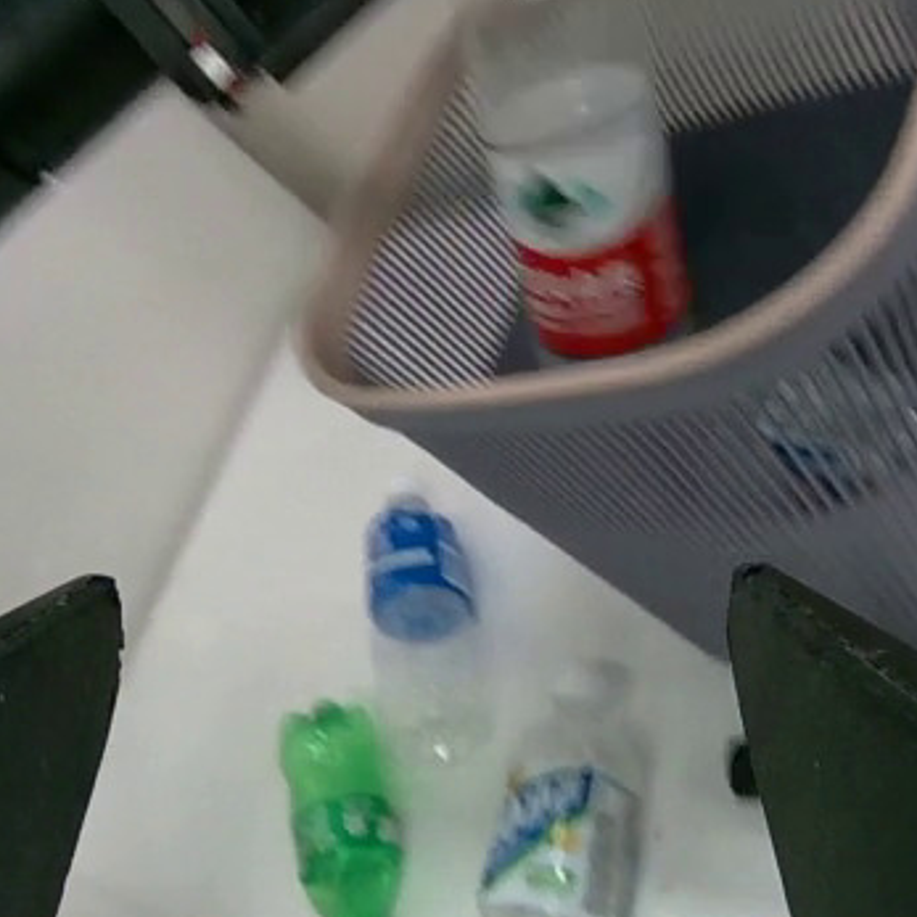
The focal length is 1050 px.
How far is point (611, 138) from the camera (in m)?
0.358
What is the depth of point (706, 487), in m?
0.347
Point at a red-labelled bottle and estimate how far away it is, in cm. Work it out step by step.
Position in the image: (550, 11)
Edges: (477, 96), (649, 66)
Size in the image = √((649 - 477)² + (96 - 66)²) = 175 px
True size ≈ 6.0 cm
Depth = focal length · true size / size in the image = 1050 · 6.0 / 175 = 36.0 cm
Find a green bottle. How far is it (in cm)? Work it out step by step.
Position in the image: (344, 825)
Edges: (297, 848), (399, 831)
Size in the image = √((399 - 297)² + (848 - 831)²) = 103 px
True size ≈ 6.0 cm
Depth = focal length · true size / size in the image = 1050 · 6.0 / 103 = 61.2 cm
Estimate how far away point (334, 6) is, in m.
0.286
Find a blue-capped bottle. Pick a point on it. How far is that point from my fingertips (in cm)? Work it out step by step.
Where the fingertips would meet: pixel (423, 592), depth ≈ 14.9 cm
Blue-capped bottle: pixel (434, 685), depth ≈ 67.7 cm
Forward = object depth - fingertip depth = 67.7 - 14.9 = 52.8 cm
Right of the fingertips ≈ -1.1 cm
Down from the fingertips ≈ 12.9 cm
Total distance = √(forward² + right² + down²) = √(52.8² + (-1.1)² + 12.9²) = 54.4 cm
